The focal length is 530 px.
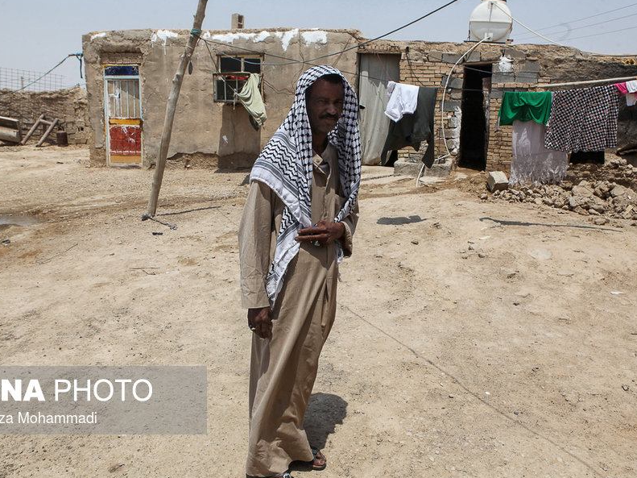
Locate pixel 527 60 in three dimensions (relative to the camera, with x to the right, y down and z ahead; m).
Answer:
(4.07, -3.46, 10.32)

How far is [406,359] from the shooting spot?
3.72m

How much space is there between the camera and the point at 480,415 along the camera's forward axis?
9.90 feet

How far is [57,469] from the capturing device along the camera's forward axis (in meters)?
2.52

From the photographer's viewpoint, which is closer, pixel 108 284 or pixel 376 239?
pixel 108 284

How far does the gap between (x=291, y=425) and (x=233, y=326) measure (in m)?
2.03

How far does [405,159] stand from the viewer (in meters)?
11.2

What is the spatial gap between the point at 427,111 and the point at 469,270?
338cm

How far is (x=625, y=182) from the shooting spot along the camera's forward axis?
331 inches

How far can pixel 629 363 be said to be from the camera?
3703mm

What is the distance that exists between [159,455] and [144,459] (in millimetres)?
74

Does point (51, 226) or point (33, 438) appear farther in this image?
point (51, 226)

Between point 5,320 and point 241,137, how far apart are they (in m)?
8.91

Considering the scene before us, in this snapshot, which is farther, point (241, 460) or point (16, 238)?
point (16, 238)

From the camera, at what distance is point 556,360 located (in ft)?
12.3

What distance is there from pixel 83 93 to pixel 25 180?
913 cm

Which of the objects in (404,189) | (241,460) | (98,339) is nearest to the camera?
(241,460)

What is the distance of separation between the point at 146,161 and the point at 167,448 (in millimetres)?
11526

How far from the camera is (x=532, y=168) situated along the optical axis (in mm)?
8383

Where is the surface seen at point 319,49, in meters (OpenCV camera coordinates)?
(0.02, -4.24, 11.99)

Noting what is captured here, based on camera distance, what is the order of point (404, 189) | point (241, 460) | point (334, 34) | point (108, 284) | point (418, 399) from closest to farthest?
point (241, 460), point (418, 399), point (108, 284), point (404, 189), point (334, 34)

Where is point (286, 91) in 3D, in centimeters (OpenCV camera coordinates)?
(-74, -339, 1230)

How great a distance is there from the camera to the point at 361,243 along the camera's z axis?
6.33m
